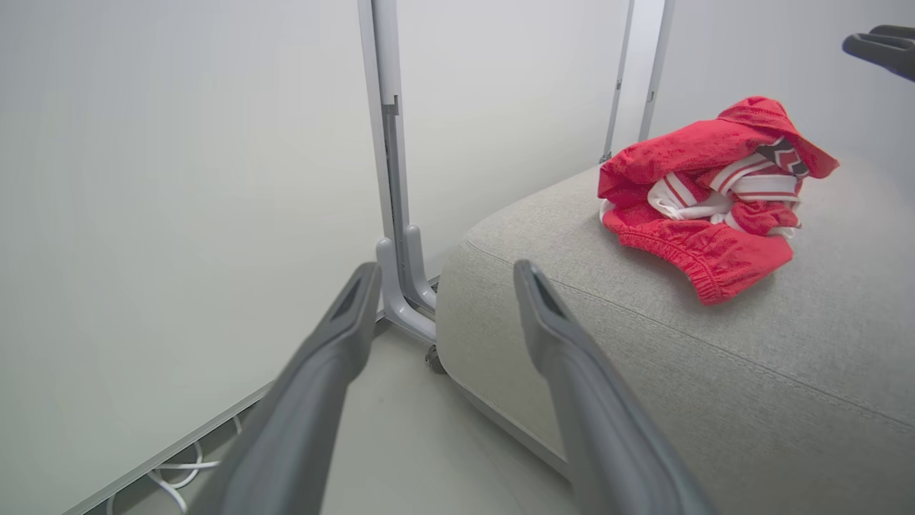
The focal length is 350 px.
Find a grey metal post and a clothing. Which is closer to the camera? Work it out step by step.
Grey metal post: pixel (393, 178), depth ≈ 68.2 cm
Clothing: pixel (700, 235), depth ≈ 31.5 cm
Compare the depths: 31.5 < 68.2
Closer: clothing
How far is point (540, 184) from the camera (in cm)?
117.0
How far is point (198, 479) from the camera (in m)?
0.51
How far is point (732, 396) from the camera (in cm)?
27.2
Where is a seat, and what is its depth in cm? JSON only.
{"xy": [715, 401], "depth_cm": 28.0}
